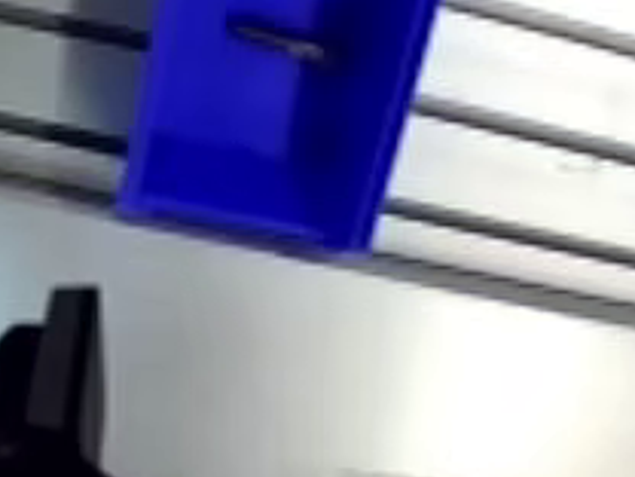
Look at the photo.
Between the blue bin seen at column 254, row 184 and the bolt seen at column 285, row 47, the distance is 0.061 meters.
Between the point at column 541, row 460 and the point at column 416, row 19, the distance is 0.264 meters.
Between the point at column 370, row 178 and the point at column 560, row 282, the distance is 0.149 meters.
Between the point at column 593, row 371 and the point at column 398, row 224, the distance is 0.128 meters.
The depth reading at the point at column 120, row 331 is 0.546 meters.
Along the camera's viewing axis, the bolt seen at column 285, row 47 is 0.494 meters out.
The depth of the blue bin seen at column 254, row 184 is 0.509 meters.
